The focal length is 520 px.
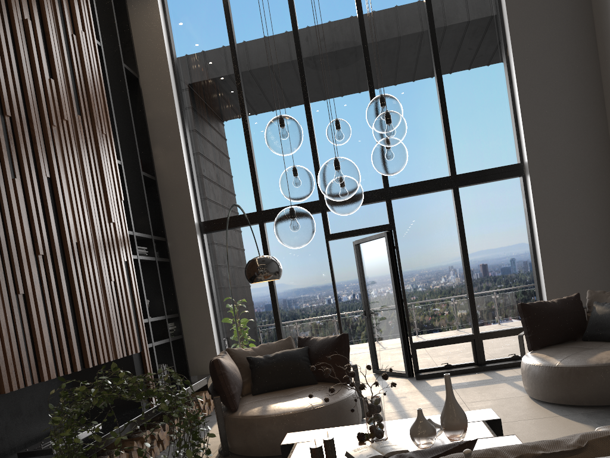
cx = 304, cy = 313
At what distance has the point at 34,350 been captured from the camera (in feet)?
12.5

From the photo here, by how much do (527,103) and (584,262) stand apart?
6.73 ft

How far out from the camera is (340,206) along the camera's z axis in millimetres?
3123

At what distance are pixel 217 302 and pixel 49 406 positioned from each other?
6.14 meters

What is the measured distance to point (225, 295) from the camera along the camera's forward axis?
7256 millimetres

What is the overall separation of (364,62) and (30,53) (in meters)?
4.10

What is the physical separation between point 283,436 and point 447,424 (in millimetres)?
1754

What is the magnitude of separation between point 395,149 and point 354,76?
410cm

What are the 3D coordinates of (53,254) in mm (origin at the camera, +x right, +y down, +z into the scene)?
(-2034, -481, 4213)

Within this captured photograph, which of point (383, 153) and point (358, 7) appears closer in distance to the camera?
point (383, 153)

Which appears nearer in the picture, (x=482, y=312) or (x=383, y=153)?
(x=383, y=153)

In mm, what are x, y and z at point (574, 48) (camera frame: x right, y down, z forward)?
(3213, -3167, 6215)

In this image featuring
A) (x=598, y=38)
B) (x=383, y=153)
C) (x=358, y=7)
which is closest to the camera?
(x=383, y=153)

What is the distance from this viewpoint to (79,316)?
4.40 m

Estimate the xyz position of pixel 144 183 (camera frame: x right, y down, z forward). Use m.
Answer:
(-2.15, -1.75, 6.99)

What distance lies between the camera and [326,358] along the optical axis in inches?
205

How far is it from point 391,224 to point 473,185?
1159 millimetres

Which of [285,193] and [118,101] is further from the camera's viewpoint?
[118,101]

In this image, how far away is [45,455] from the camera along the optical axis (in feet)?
12.7

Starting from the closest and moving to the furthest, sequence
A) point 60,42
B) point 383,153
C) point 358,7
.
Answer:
point 383,153, point 60,42, point 358,7

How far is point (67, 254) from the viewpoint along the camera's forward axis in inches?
172

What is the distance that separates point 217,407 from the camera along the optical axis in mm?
4664

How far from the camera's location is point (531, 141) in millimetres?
6346
